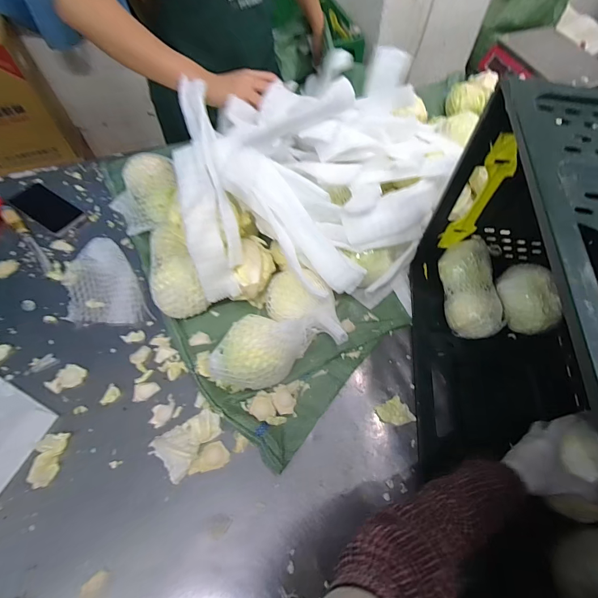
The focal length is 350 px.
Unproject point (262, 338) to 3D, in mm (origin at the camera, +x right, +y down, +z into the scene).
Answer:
(-55, 63, 554)

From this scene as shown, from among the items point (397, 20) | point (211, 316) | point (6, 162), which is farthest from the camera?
point (6, 162)

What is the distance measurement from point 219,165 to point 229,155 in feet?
0.080

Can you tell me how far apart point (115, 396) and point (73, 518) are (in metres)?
0.171

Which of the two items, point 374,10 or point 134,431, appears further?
point 374,10

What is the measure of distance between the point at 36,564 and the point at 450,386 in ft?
2.165

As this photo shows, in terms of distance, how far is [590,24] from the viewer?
1603 mm

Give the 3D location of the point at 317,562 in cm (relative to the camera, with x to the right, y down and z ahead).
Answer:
(2.7, 36.9, 48.6)

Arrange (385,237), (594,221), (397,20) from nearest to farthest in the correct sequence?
(594,221) → (385,237) → (397,20)

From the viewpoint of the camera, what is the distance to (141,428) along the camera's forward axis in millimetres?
570

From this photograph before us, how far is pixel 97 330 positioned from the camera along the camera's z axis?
66.2cm

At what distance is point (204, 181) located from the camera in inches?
22.04

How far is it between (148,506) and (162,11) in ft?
2.855

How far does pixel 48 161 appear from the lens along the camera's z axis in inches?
52.63

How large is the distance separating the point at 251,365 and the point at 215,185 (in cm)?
28.3

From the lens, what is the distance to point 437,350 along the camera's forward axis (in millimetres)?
646

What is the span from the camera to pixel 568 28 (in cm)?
158.6

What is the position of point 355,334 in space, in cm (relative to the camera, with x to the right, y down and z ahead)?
(10.7, 6.7, 65.9)

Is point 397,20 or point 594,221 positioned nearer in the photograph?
point 594,221

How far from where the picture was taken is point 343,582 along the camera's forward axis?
0.334m

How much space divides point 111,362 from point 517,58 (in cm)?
130.2

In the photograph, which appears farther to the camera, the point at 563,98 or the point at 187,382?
the point at 187,382

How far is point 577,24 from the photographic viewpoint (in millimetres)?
1596
